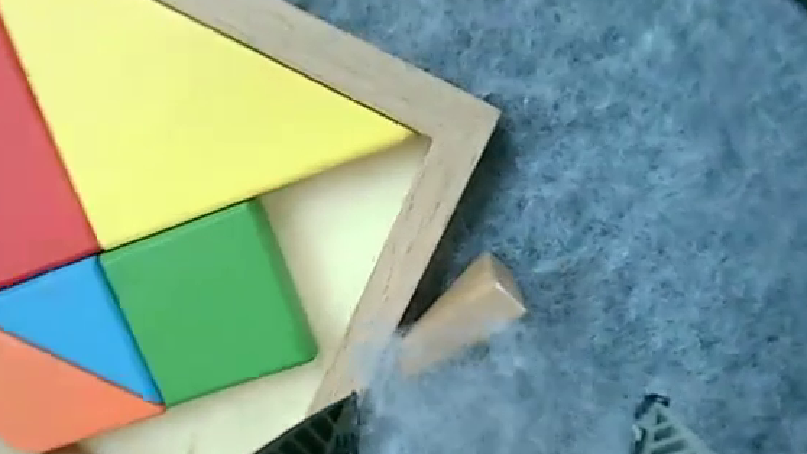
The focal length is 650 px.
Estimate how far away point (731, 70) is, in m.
0.122
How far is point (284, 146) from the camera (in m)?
0.125
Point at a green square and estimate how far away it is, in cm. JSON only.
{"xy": [207, 301], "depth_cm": 13.4}
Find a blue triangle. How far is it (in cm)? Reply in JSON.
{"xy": [62, 323], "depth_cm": 13.9}
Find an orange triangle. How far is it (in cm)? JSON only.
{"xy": [22, 388], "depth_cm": 14.5}
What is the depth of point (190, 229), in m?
0.131
